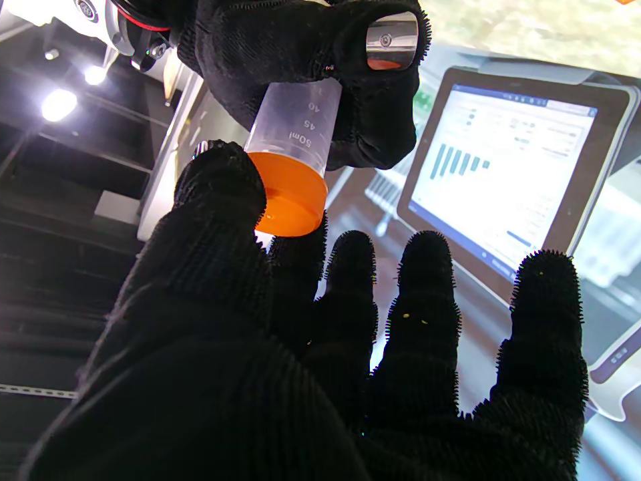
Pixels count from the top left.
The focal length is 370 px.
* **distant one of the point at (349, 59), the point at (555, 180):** The point at (555, 180).
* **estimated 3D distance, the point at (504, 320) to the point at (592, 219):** 20.0cm.
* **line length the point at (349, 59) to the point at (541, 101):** 70.0cm.
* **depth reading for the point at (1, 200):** 306.4cm.
